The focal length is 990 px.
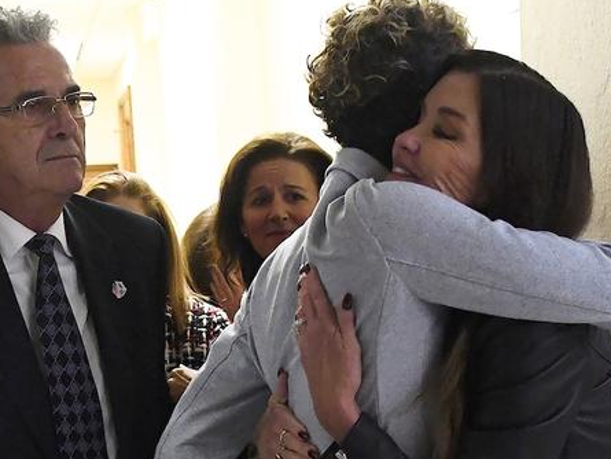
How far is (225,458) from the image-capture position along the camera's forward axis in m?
1.37

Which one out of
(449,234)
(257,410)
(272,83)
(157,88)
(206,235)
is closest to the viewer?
(449,234)

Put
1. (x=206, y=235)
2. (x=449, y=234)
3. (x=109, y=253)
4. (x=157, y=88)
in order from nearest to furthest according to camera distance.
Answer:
(x=449, y=234) → (x=109, y=253) → (x=206, y=235) → (x=157, y=88)

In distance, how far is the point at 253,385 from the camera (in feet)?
4.45

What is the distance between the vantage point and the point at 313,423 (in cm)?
121

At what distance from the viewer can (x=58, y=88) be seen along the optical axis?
157 centimetres

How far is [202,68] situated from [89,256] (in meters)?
3.52

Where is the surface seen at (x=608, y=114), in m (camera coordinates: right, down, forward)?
(0.44, -0.17, 1.44)

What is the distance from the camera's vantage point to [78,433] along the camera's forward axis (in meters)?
1.52

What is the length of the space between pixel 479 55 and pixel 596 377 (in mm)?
386

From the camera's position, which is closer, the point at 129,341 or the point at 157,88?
the point at 129,341

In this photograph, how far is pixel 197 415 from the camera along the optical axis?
4.41 ft

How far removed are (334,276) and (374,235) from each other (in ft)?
0.32

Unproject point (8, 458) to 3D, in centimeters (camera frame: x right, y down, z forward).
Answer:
(-44, 34, 146)

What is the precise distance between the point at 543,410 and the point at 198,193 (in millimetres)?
4447

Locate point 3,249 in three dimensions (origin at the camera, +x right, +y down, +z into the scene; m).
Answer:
(-0.48, 0.03, 1.57)

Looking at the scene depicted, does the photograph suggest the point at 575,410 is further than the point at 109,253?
No

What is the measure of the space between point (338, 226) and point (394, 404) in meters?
0.21

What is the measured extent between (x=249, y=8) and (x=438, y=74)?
12.0 ft

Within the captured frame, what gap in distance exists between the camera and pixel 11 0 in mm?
7065

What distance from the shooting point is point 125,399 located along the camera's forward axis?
1571 millimetres

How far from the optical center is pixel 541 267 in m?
1.02

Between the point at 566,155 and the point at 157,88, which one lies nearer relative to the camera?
the point at 566,155
